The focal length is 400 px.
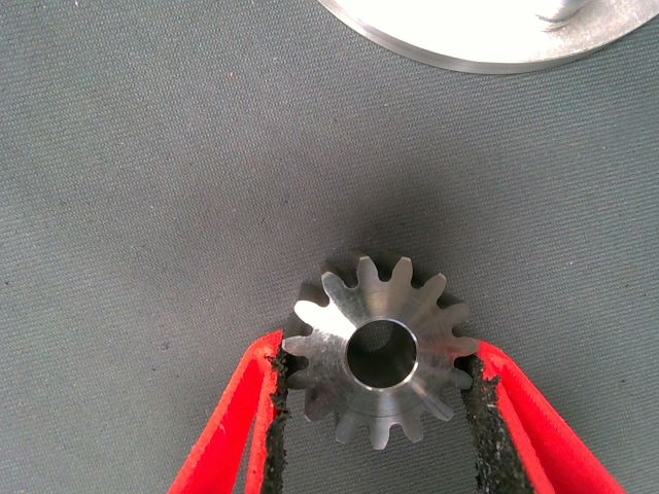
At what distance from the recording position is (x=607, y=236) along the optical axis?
4.37 inches

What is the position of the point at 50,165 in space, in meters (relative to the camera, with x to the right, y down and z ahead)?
(-0.073, -0.022, 0.101)

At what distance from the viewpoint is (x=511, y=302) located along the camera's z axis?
0.363 ft

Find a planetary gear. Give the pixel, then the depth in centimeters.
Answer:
(380, 350), 9.0 centimeters

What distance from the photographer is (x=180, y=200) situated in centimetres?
10.4

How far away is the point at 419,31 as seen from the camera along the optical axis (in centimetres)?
9.9

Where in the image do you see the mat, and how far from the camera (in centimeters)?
[154,185], 10.3 centimeters

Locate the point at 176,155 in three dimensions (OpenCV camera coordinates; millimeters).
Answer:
(-41, -24, 103)

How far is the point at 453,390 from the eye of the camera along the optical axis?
0.11 metres

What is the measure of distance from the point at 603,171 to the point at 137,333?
0.13 metres

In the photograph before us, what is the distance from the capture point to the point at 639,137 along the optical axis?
0.11 m

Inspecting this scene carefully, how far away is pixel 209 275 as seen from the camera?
4.15 inches

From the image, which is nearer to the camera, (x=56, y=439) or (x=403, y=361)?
(x=403, y=361)

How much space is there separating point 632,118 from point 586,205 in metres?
0.03

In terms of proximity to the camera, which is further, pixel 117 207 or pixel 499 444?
pixel 117 207

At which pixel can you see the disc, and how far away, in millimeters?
(484, 46), 100 millimeters

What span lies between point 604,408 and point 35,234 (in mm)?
164

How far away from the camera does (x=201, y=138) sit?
10.3cm

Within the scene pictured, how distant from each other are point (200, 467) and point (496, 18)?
117mm
